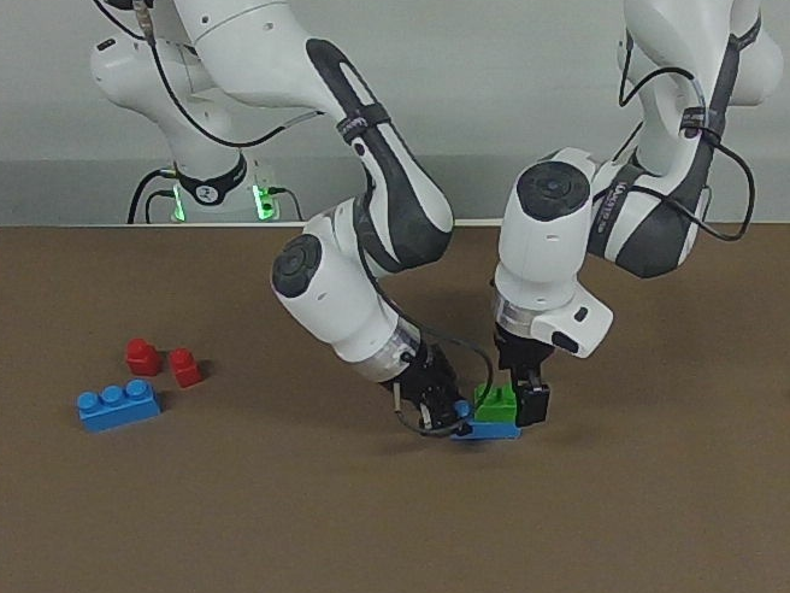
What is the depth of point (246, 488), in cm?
95.6
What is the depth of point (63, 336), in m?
1.089
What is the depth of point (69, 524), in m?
0.922
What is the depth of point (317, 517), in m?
0.935
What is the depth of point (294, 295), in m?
0.752
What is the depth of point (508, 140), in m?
1.875
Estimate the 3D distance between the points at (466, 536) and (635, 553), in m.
0.210
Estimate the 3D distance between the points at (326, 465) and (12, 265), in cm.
63.2
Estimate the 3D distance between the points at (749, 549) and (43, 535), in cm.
87.5
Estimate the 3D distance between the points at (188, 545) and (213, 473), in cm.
10.1
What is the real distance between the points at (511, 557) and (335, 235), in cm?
44.0
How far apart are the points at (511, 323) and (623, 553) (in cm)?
33.7
